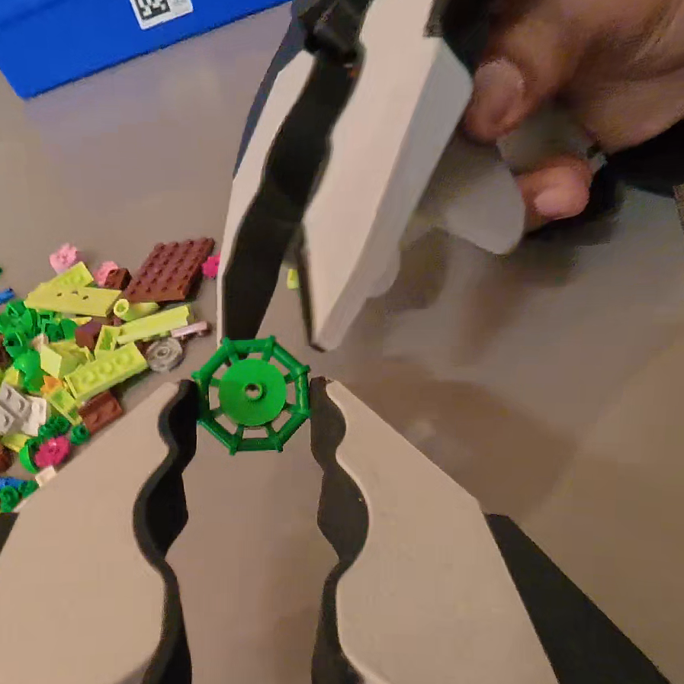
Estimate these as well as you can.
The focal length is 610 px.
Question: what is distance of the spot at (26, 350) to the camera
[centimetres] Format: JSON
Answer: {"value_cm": 25.4}

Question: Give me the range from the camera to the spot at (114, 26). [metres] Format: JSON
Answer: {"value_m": 0.477}

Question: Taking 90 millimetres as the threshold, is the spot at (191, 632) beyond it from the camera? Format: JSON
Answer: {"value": true}

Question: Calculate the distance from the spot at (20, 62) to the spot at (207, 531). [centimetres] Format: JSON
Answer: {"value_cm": 44.2}

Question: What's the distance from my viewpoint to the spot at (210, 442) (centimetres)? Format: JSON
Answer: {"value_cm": 22.0}

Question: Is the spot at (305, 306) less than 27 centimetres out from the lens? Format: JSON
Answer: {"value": true}

